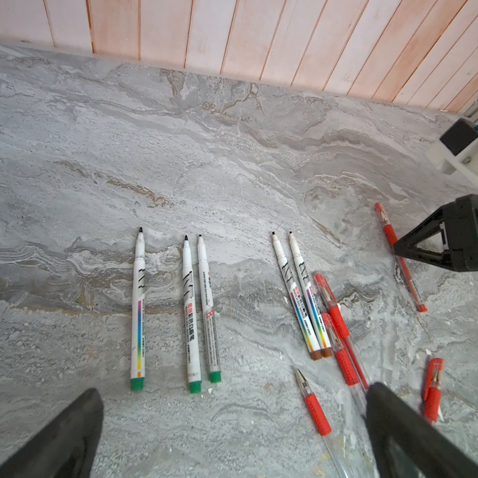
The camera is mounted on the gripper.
the slanted red pen located at (378, 206) horizontal offset from tool tip = 207mm right
camera depth of the slanted red pen located at (378, 206) = 387mm
